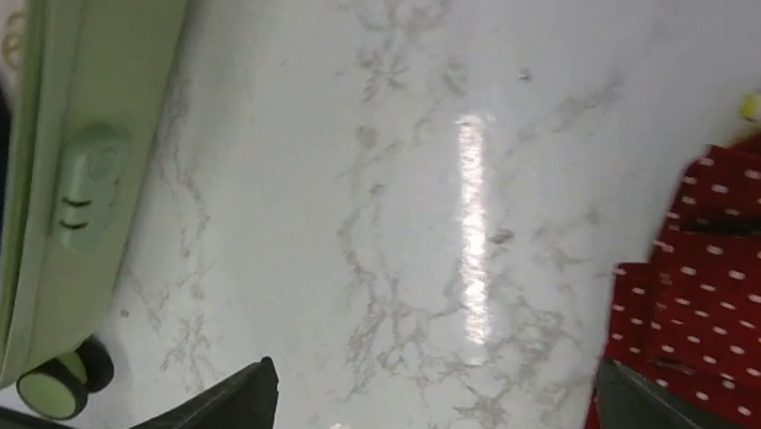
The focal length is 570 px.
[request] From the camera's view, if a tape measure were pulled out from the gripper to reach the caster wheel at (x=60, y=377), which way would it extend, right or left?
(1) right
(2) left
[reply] (2) left
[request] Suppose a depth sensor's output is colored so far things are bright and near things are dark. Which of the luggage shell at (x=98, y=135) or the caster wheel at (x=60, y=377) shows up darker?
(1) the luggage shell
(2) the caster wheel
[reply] (1) the luggage shell
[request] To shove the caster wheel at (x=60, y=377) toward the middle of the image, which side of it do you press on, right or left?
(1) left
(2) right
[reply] (1) left
